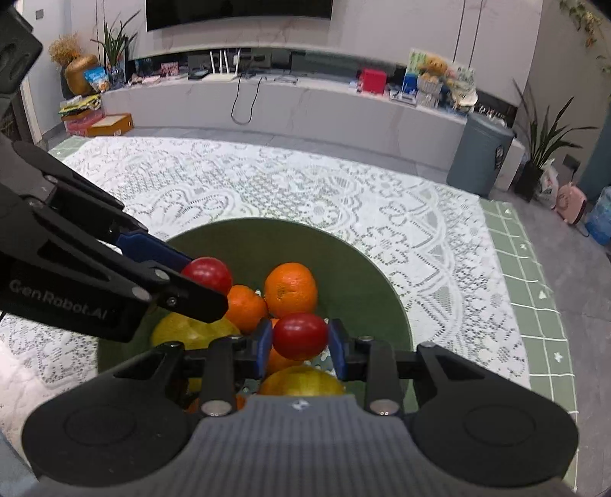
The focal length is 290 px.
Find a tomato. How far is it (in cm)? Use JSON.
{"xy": [300, 333], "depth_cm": 14.6}
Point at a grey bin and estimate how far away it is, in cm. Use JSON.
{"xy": [484, 143], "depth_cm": 101.5}
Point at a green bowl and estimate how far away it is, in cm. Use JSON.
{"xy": [355, 294], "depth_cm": 21.2}
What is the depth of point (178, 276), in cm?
11.9
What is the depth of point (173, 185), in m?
0.396
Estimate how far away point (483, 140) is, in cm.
101.1
